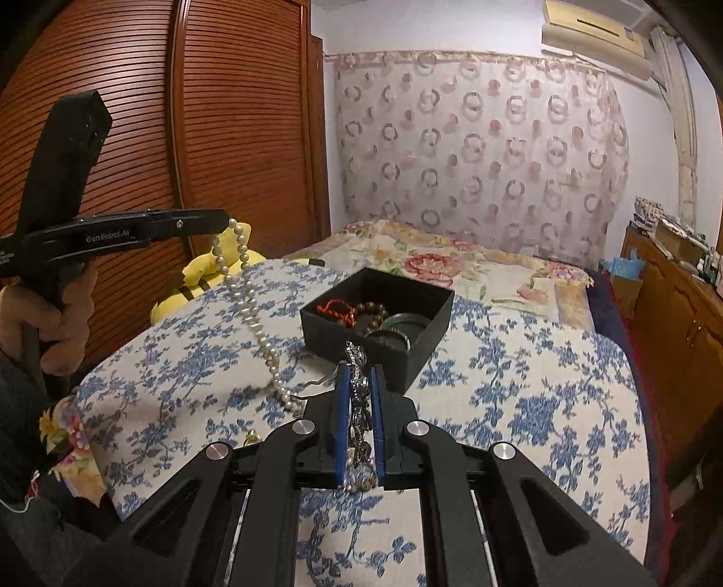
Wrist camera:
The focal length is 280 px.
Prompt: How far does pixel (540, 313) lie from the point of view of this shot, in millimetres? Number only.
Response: 834

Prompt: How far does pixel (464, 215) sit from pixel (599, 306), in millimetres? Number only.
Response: 1323

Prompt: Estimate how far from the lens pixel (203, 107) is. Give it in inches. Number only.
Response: 26.4

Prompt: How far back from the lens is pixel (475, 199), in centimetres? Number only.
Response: 184.3

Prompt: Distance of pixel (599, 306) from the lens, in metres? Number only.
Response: 0.827

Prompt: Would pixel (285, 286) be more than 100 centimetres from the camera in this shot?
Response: no

